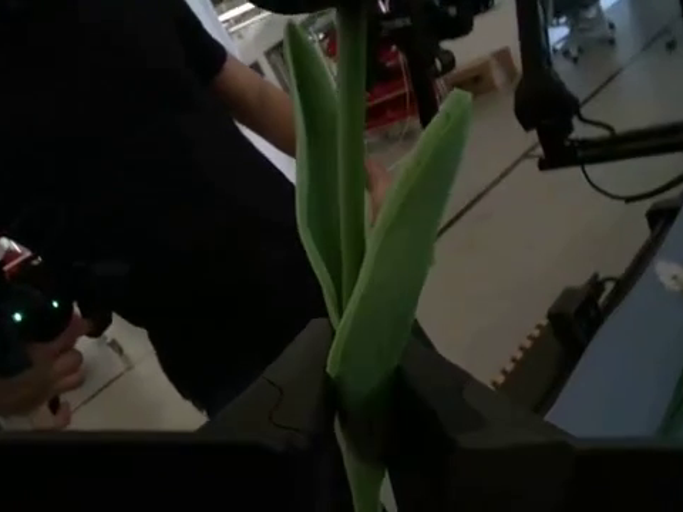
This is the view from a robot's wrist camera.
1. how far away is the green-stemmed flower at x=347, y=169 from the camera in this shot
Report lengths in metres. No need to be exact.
Approximately 0.09 m.
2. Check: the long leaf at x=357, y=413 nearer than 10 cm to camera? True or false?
True
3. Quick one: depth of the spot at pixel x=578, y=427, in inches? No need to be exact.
The spot at pixel x=578, y=427 sits about 16 in away.
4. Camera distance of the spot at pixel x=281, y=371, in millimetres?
Around 76 mm.
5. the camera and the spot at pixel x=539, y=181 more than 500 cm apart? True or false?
False
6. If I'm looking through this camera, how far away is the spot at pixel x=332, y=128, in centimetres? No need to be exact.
Depth: 9 cm.
